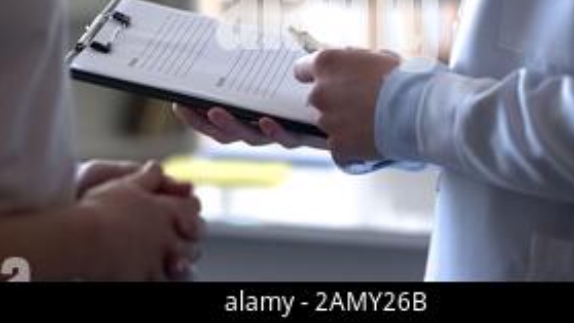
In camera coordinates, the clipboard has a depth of one hundred seventy-four centimetres.
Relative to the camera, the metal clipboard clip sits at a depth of one hundred seventy-six centimetres.
